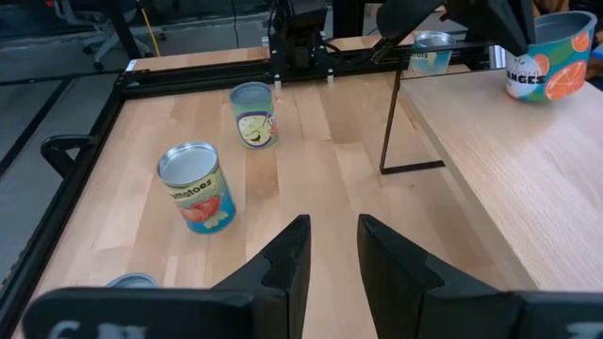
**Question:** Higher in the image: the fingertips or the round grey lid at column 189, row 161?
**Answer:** the round grey lid at column 189, row 161

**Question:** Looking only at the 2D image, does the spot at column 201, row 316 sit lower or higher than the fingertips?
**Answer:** lower

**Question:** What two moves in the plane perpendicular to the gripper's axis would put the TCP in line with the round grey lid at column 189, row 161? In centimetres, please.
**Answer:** left: 13.9 cm, down: 4.9 cm

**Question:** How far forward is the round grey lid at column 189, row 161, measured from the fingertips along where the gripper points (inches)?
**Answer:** 8.9 in

